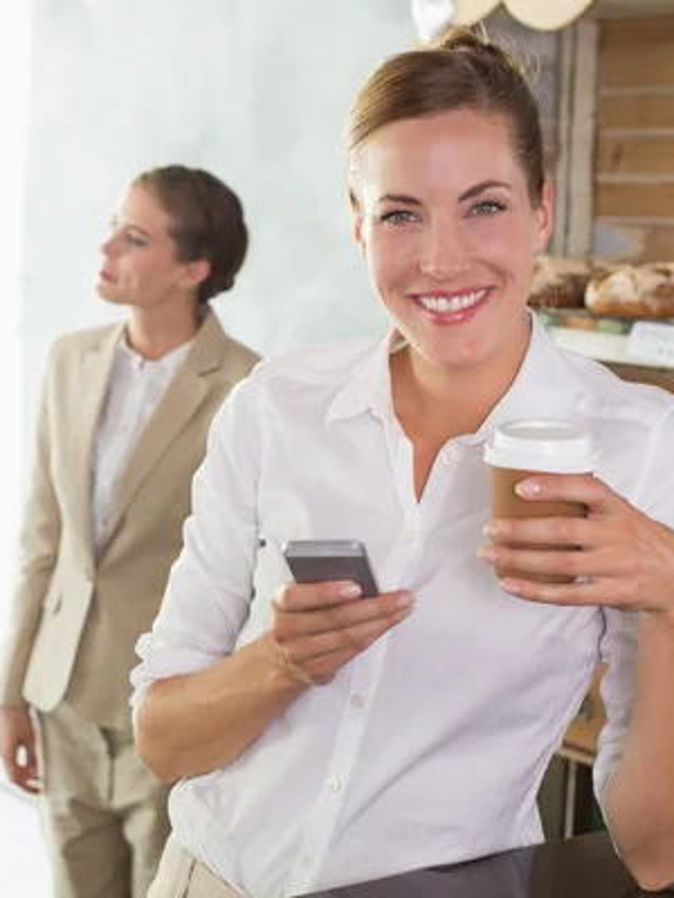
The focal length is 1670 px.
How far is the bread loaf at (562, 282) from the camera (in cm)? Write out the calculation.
Edge pixels: (534, 273), (594, 272)
Real size: about 10.5 cm
Size in the image = sqrt((594 - 534)^2 + (273 - 272)^2) = 60 px
Depth = focal length * real size / size in the image = 1670 * 10.5 / 60 = 292.2 cm
